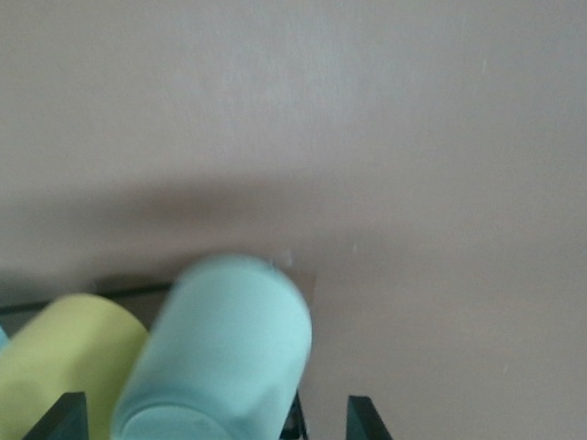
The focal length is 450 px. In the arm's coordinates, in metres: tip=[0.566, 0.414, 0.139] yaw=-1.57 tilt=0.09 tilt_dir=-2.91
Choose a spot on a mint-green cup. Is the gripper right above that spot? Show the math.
Mint-green cup: at (214, 379)
Going straight down, the gripper lands at: (221, 405)
Offset right in the image ~ -0.002 m
Offset up in the image ~ 0.011 m
Image right, in the arm's axes = (cos(yaw), sin(yaw)) = (cos(-1.57), sin(-1.57)) = (0.001, -1.000)
Image up, in the arm's axes = (-sin(yaw), cos(yaw)) = (1.000, 0.001)
Move = offset right * image right + offset up * image up = -0.002 * (0.001, -1.000) + 0.011 * (1.000, 0.001) = (0.011, 0.002) m
Target = tip + move = (0.566, 0.414) + (0.011, 0.002) = (0.577, 0.416) m
Length of the move = sqrt(0.011**2 + 0.002**2) = 0.011 m
Lined up (within 0.02 m)? 0.011 < 0.02, so yes
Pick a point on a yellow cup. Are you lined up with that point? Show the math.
Yellow cup: at (29, 370)
Going straight down, the gripper lands at: (221, 405)
Offset right in the image ~ -0.075 m
Offset up in the image ~ 0.009 m
Image right, in the arm's axes = (cos(yaw), sin(yaw)) = (cos(-1.57), sin(-1.57)) = (0.001, -1.000)
Image up, in the arm's axes = (-sin(yaw), cos(yaw)) = (1.000, 0.001)
Move = offset right * image right + offset up * image up = -0.075 * (0.001, -1.000) + 0.009 * (1.000, 0.001) = (0.009, 0.075) m
Target = tip + move = (0.566, 0.414) + (0.009, 0.075) = (0.575, 0.489) m
Length of the move = sqrt(0.009**2 + 0.075**2) = 0.076 m
Lined up (within 0.02 m)? 0.076 >= 0.02, so no
